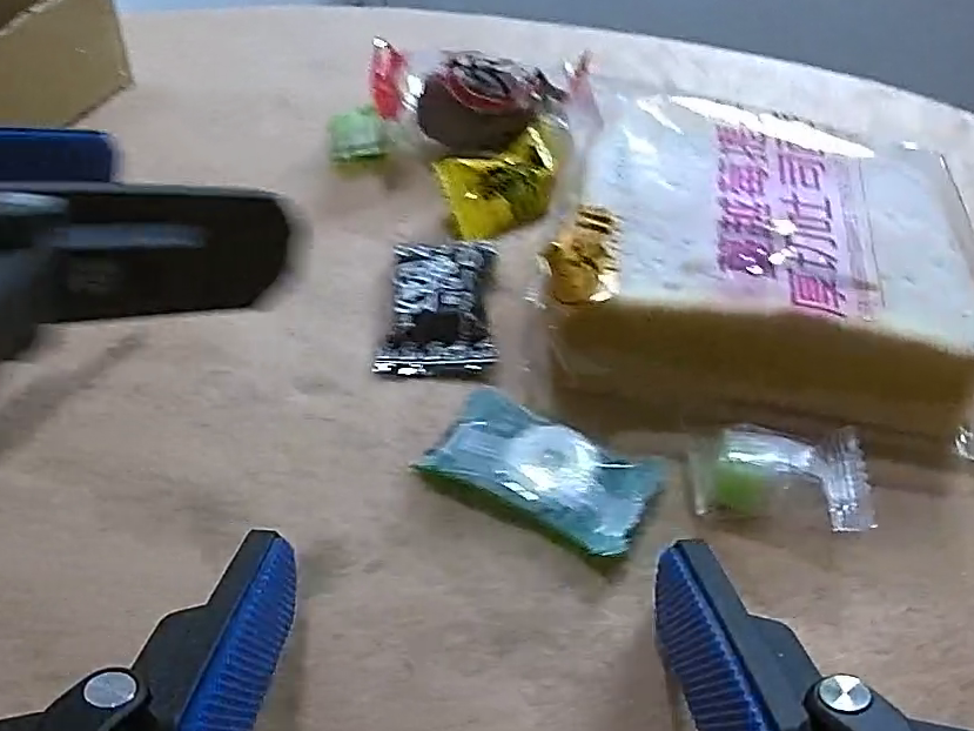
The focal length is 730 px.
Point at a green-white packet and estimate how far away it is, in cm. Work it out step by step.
Pixel: (525, 462)
Opposite edges: (451, 426), (643, 518)
Span in the image = sqrt((643 - 451)^2 + (518 - 426)^2) = 213 px
Actual span: about 4.4 cm
Depth = focal length * actual span / span in the image = 730 * 4.4 / 213 = 15.1 cm
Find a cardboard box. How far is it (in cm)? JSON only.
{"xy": [29, 53], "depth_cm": 25.9}
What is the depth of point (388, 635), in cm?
12.4
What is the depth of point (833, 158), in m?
0.163
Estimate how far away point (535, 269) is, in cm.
19.8
